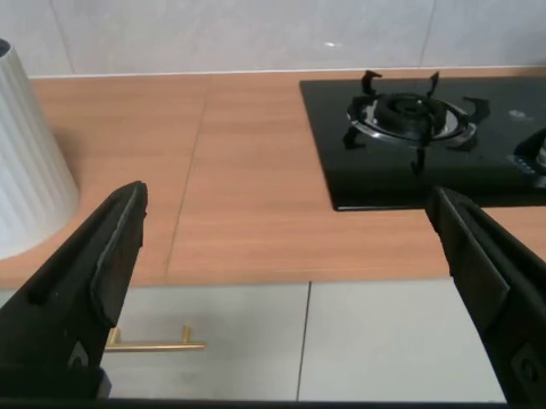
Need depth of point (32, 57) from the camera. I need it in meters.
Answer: approximately 0.844 m
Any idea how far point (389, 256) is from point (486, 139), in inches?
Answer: approximately 13.3 in
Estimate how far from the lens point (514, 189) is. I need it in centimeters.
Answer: approximately 52.8 cm
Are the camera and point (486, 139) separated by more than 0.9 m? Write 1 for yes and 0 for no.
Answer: 0
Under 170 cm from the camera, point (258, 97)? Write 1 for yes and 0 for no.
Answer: 1
